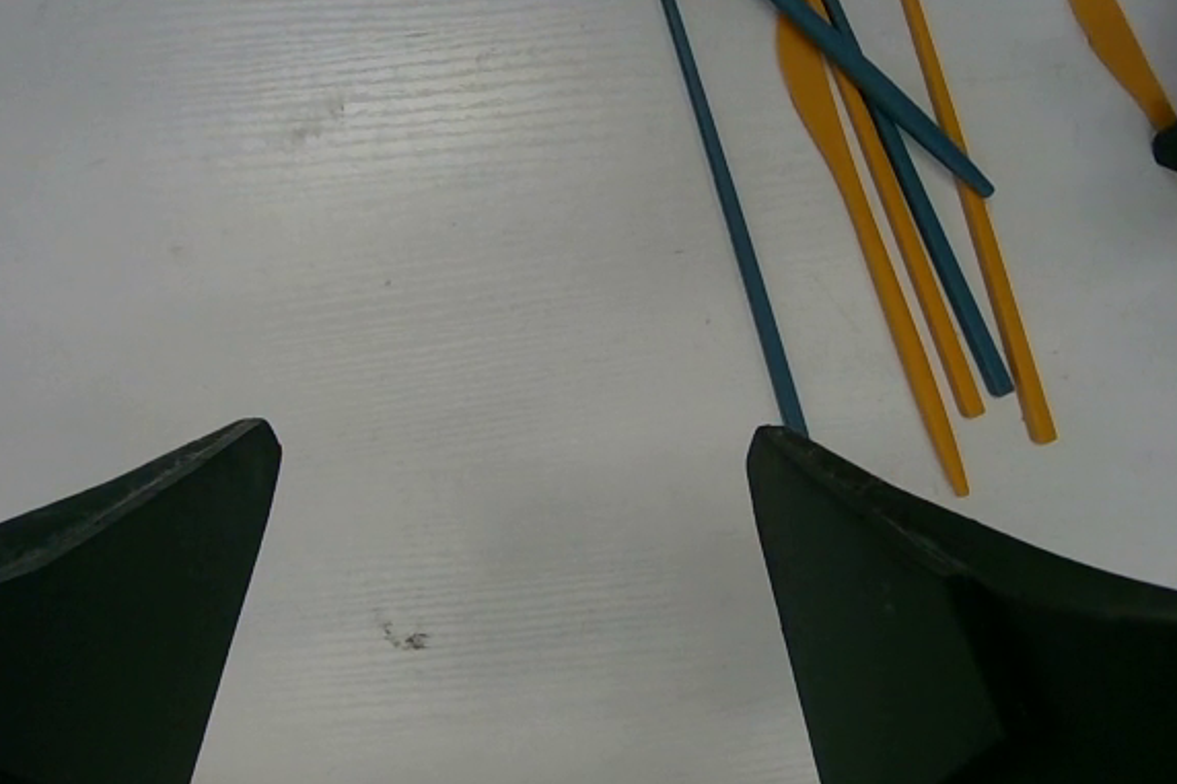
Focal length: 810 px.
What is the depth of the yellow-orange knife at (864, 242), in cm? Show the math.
True size ≈ 16.6 cm
Endpoints: (787, 21), (943, 468)
Size in the image = √((943 - 787)² + (468 - 21)²) = 473 px
Depth = focal length × true size / size in the image = 810 × 16.6 / 473 = 28.4 cm
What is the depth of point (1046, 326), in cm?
28.1
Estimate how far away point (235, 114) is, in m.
0.279
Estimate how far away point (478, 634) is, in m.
0.293
